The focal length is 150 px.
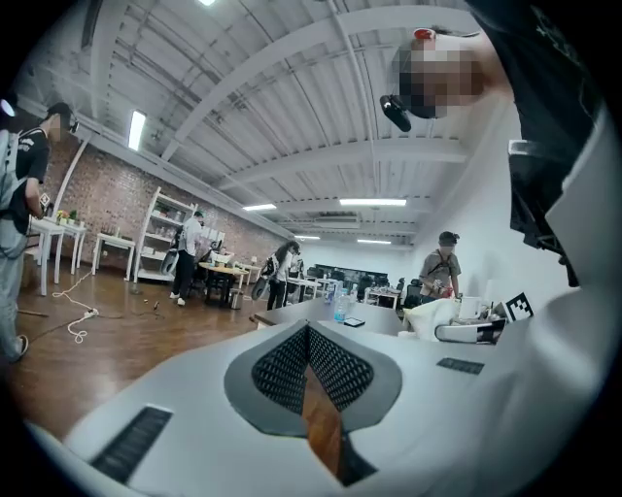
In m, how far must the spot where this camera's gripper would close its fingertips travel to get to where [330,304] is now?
1.206

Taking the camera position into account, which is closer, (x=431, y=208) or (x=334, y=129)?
(x=334, y=129)

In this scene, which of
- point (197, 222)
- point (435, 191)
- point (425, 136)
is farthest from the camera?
point (435, 191)

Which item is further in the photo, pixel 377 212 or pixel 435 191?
pixel 377 212

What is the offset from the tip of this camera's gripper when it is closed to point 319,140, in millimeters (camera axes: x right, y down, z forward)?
(151, -1740, 1904)

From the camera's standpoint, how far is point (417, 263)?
409.4 cm

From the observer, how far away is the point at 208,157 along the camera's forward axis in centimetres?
261.3

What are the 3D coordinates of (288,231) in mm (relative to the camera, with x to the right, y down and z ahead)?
(-762, -551, 5241)

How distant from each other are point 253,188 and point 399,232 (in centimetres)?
482.7

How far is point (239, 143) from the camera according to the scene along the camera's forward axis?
2196 millimetres

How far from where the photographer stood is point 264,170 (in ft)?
8.724

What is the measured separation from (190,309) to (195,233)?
125.6cm

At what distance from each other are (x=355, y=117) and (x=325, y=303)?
2.249 metres

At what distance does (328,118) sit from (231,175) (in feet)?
8.995

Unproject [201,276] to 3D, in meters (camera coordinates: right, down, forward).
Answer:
(-2.283, 0.629, 2.678)

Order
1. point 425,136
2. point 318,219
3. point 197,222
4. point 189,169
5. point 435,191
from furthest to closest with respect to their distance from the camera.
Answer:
point 318,219 → point 189,169 → point 435,191 → point 197,222 → point 425,136

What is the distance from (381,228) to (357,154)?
11.109ft

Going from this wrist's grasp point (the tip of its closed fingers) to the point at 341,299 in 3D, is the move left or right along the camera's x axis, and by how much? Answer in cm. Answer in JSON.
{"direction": "right", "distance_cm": 15.6}

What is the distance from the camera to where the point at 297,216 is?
505.2cm

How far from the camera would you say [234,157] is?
2.623m

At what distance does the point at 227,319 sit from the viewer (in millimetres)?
2019

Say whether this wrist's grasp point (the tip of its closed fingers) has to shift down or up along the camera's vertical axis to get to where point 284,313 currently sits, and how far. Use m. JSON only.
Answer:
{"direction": "down", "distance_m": 0.352}

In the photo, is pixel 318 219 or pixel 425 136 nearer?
pixel 425 136

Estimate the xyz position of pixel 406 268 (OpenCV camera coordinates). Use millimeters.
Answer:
(3273, 732, 4367)

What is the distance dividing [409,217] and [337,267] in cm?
291.8

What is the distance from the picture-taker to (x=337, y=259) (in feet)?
17.276

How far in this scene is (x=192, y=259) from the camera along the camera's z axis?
2.016 meters
